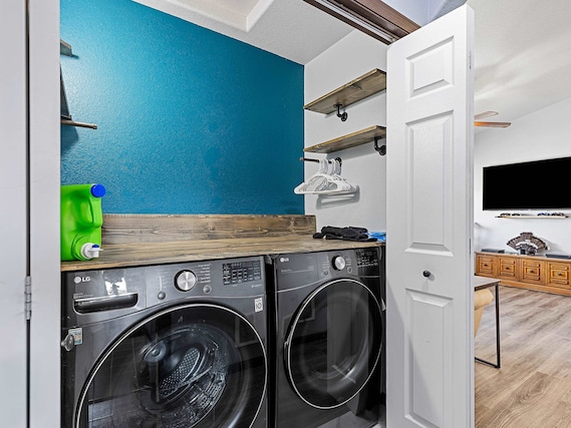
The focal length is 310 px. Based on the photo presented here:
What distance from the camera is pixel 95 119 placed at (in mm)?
1682

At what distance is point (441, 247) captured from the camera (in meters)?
1.32

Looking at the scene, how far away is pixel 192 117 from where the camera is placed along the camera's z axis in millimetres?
1986

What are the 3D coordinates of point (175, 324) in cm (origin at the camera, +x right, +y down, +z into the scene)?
(-37, 37, 104)

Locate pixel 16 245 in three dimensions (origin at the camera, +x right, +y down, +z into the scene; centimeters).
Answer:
(-65, 8, 75)

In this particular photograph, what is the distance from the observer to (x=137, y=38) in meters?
1.82

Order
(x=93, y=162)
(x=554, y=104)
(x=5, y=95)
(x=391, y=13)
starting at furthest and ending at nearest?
(x=554, y=104)
(x=93, y=162)
(x=391, y=13)
(x=5, y=95)

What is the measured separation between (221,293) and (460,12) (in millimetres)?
1457

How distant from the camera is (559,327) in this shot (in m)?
3.21

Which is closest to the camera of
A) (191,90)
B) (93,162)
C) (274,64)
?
(93,162)

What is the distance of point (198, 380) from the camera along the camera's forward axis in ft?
3.68

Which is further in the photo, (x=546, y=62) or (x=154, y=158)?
(x=546, y=62)

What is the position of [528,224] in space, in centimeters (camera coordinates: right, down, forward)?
(410, 17, 520)

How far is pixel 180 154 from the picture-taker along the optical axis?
6.35ft

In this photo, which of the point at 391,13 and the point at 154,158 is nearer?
the point at 391,13

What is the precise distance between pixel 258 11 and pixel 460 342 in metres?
2.16

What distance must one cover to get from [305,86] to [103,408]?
92.9 inches

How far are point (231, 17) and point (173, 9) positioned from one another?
1.20 ft

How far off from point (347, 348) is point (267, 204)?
3.76 feet

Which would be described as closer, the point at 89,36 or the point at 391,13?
the point at 391,13

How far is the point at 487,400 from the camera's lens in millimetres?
1921

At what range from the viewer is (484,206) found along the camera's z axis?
5.71 meters

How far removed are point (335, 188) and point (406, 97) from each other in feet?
2.60
